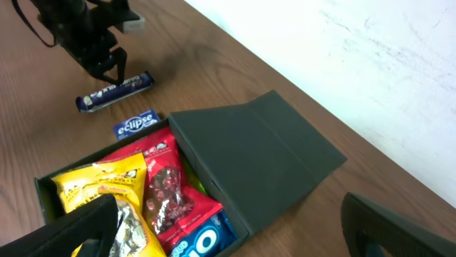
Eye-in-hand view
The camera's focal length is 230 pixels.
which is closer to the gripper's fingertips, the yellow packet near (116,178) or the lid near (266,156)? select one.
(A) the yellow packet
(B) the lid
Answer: (A)
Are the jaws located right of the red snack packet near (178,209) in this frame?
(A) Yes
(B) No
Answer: (A)
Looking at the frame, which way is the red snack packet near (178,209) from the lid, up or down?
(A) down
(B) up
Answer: (A)
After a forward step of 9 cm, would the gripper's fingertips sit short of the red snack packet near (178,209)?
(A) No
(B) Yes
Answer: (B)
